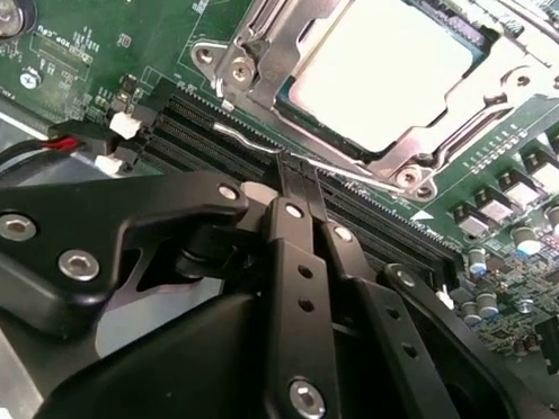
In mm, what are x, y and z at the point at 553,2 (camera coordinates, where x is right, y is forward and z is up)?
(72, 120, 54)

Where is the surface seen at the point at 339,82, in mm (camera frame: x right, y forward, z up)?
(18, 137, 39)

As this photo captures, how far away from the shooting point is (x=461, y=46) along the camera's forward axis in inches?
4.91

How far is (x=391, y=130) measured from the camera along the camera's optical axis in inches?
5.77

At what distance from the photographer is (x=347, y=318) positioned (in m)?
0.100

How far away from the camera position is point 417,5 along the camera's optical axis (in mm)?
122

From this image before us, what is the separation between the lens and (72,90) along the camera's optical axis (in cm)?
16.2

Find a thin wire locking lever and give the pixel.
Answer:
(255, 144)

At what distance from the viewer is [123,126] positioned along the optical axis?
0.147 meters

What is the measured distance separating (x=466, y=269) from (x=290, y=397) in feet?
0.493

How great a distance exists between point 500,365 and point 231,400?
0.065 metres

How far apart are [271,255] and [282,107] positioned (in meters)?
0.067

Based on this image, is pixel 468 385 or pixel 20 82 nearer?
pixel 468 385

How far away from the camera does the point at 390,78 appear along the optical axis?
0.134 meters

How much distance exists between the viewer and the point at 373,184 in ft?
0.556

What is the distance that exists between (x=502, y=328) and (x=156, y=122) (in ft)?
0.622

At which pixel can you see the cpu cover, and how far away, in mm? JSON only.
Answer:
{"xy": [266, 18], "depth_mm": 128}

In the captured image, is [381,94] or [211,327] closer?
[211,327]

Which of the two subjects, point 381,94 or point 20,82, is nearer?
point 381,94
